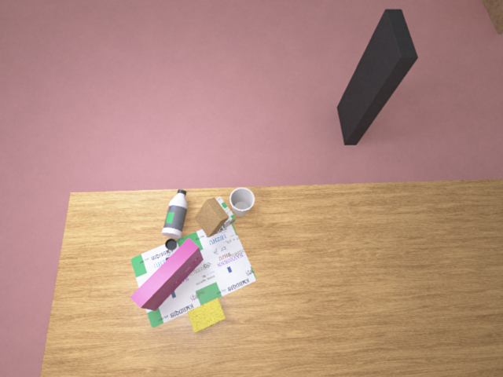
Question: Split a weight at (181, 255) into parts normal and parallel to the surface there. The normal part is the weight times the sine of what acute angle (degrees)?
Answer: about 90°

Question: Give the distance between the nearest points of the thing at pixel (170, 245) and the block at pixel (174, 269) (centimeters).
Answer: about 5.1 centimeters

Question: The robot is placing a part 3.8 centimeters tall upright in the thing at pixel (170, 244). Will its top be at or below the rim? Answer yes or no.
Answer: no

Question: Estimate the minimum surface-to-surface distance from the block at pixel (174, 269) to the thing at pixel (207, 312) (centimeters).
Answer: about 7.7 centimeters

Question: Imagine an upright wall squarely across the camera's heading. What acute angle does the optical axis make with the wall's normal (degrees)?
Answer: about 67°

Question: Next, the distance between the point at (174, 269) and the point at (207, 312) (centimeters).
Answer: about 19.2 centimeters

